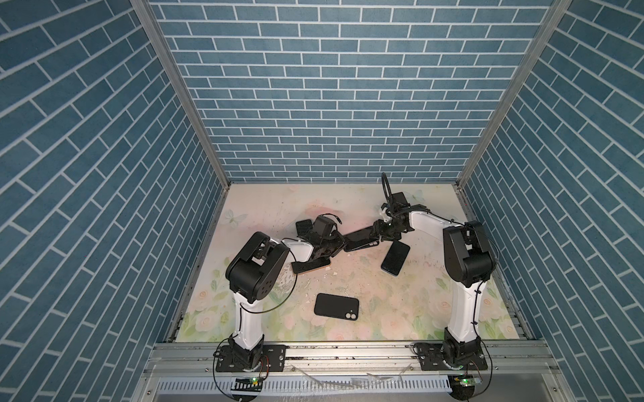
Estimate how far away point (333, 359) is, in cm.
76.6
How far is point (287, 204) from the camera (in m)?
1.159
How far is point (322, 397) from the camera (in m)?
0.694
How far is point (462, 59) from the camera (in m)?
0.835
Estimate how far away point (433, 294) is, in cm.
89.3
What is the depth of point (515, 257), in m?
0.909
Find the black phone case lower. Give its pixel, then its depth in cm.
(327, 305), 85.4 cm
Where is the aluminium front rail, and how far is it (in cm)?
(158, 359), 75.7 cm
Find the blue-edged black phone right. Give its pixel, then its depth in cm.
(392, 264), 96.7 cm
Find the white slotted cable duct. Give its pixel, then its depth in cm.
(162, 386), 71.2 cm
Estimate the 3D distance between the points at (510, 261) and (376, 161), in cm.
67.0
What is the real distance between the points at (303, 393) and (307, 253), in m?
0.395
